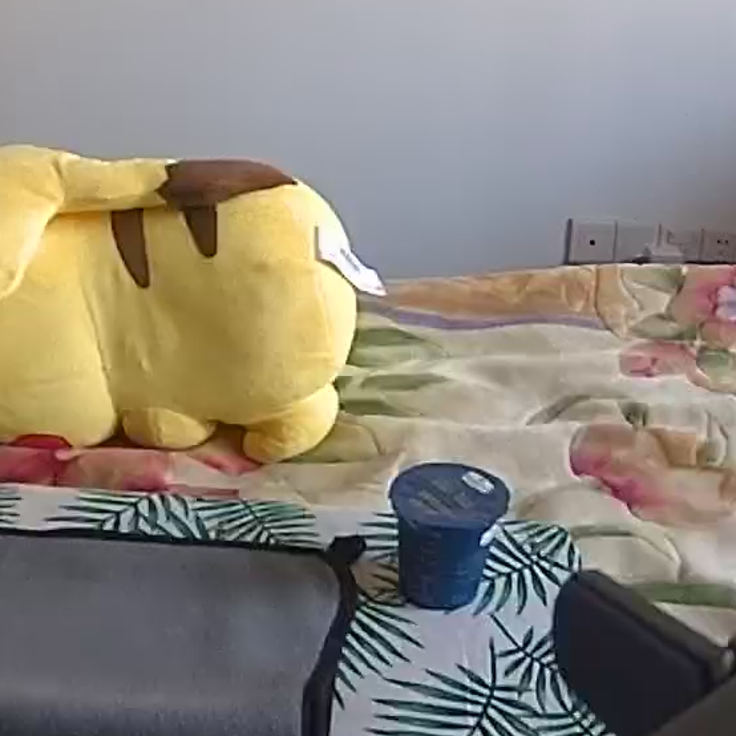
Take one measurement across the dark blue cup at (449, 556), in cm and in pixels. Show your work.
Real span ≈ 8.1 cm
Endpoints: (449, 464), (449, 610)
Span in the image = 610 - 464 = 146 px
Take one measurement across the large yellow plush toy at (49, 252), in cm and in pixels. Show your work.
Real span ≈ 22.2 cm
Endpoints: (49, 149), (50, 445)
Span in the image = sqrt((50 - 49)^2 + (445 - 149)^2) = 296 px
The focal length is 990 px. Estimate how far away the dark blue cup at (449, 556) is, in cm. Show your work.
Depth = focal length * real span / span in the image = 990 * 8.1 / 146 = 54.9 cm
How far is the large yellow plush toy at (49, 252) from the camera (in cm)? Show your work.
Depth = focal length * real span / span in the image = 990 * 22.2 / 296 = 74.2 cm
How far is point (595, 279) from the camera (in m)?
0.920
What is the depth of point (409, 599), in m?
0.532
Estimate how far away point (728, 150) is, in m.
1.495
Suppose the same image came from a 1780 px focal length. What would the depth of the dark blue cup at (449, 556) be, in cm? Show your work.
Depth = focal length * real span / span in the image = 1780 * 8.1 / 146 = 98.8 cm
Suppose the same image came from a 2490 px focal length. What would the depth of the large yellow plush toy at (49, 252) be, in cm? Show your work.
Depth = focal length * real span / span in the image = 2490 * 22.2 / 296 = 186.8 cm
